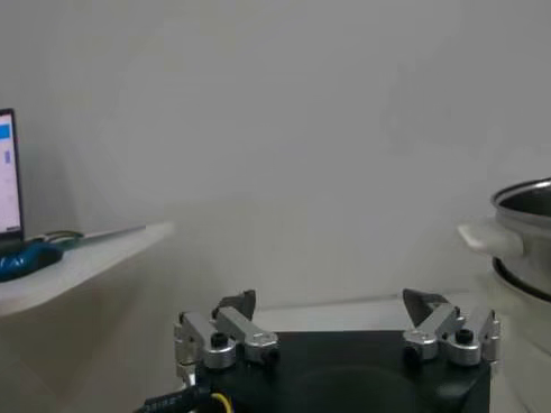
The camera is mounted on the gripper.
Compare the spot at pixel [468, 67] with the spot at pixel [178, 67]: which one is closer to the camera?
The spot at pixel [468, 67].
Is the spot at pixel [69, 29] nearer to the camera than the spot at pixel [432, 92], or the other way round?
The spot at pixel [432, 92].
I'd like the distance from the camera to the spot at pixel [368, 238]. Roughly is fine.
687 millimetres.
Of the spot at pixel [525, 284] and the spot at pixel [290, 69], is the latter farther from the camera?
Yep.
